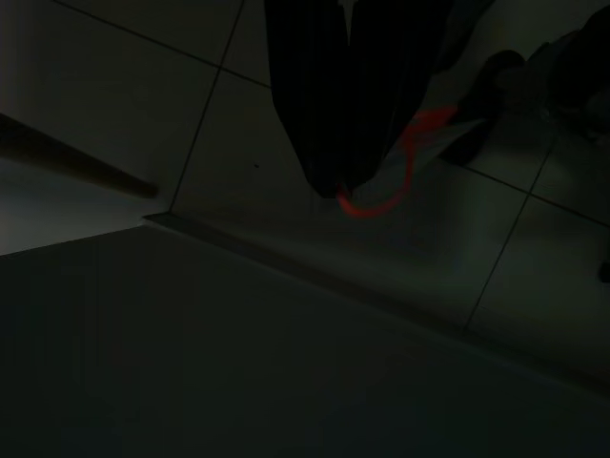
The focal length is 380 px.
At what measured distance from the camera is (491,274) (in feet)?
2.280

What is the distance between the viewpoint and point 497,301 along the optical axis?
0.701m

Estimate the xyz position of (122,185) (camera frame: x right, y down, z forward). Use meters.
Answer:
(-0.298, -0.082, 0.611)

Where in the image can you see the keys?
[410,165]

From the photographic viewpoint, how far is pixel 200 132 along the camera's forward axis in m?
0.684

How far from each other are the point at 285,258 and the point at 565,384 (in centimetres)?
53.0

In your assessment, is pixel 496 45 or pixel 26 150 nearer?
pixel 26 150

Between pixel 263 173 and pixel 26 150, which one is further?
pixel 263 173

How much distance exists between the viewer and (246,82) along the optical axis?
667mm

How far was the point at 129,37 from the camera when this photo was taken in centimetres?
66.7

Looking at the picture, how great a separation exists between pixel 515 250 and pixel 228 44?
24.99 inches

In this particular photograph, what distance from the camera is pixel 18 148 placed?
1.363ft

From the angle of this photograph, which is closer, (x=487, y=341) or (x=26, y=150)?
(x=26, y=150)

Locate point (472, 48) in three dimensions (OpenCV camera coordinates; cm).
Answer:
(28.0, -31.5, 62.7)

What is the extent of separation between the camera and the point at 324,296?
0.614 m

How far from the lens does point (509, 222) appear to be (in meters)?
0.679

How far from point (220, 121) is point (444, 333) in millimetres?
540

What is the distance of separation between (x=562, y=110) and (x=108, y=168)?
23.83 inches
